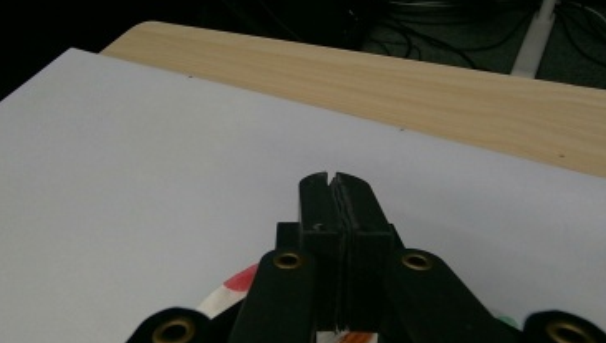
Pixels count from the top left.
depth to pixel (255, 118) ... 274 mm
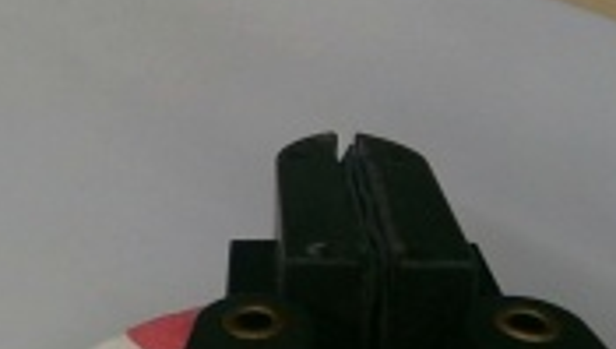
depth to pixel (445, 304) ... 78 mm
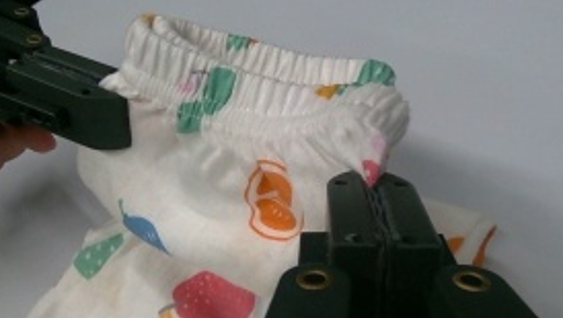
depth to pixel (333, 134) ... 110 mm
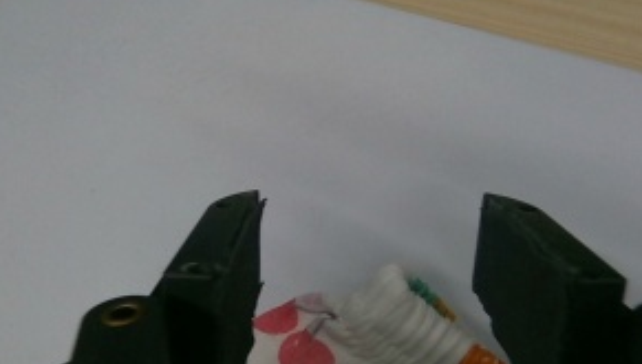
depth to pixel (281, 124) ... 177 mm
